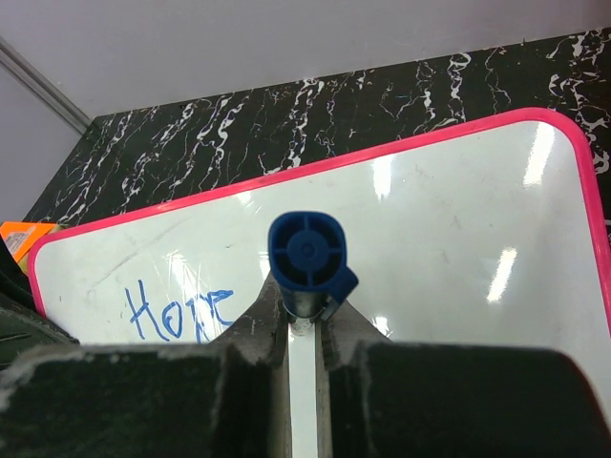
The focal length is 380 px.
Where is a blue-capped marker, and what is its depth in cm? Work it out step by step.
Location: (306, 242)
Opposite edges: (273, 276), (345, 254)
Apparent span = sqrt((345 - 273)^2 + (276 - 254)^2) = 75 px
Physical span: about 1.2 cm
Distance = focal length * physical span / apparent span = 380 * 1.2 / 75 = 6.1 cm
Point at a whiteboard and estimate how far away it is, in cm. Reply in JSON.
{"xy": [472, 221], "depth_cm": 19.1}
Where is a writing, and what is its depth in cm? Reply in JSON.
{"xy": [170, 329], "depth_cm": 24.1}
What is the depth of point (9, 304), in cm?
25.4
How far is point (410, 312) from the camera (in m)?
0.202
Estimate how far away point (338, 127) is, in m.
0.501
